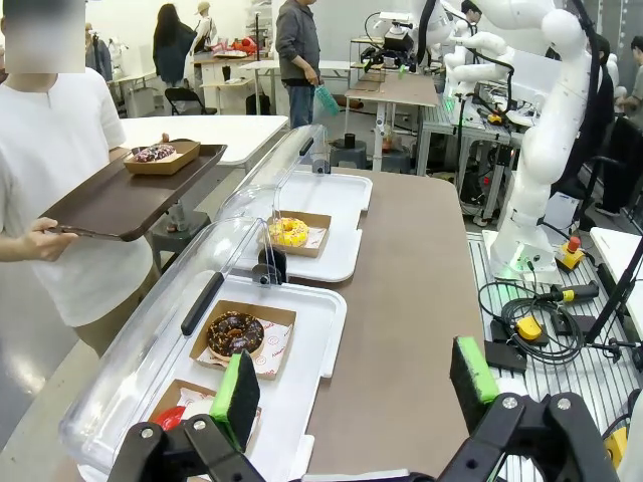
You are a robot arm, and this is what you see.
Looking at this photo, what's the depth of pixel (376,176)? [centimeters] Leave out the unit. 109.4
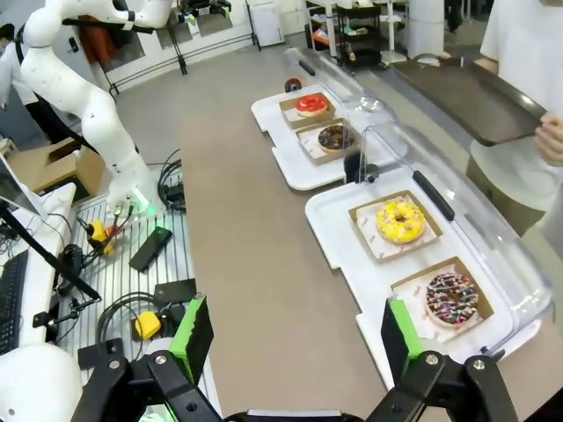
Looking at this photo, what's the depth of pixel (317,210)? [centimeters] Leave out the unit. 65.7
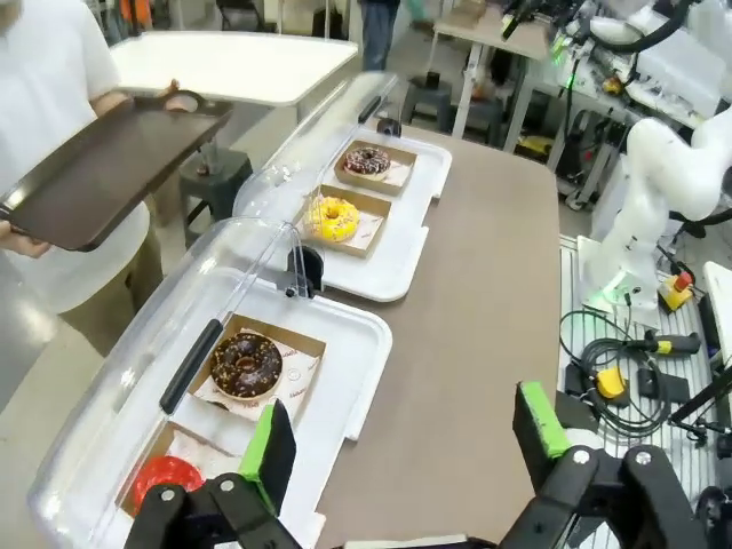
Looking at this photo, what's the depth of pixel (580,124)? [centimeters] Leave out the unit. 235.8
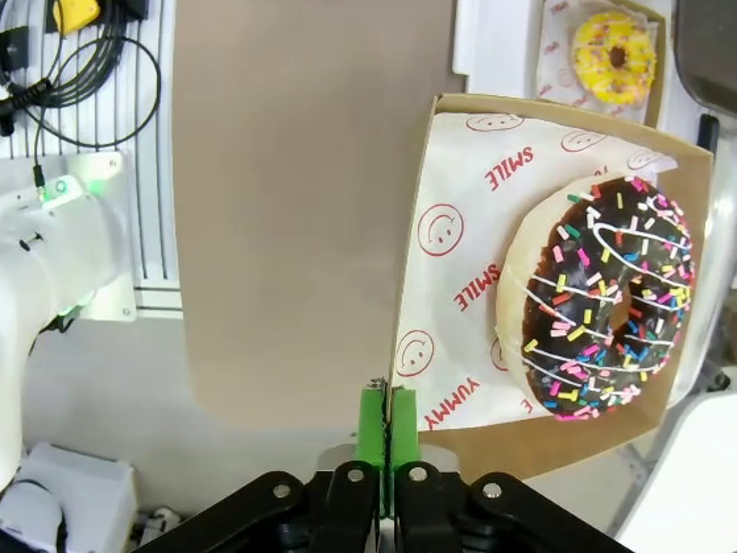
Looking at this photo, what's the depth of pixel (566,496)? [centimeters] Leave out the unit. 188.6
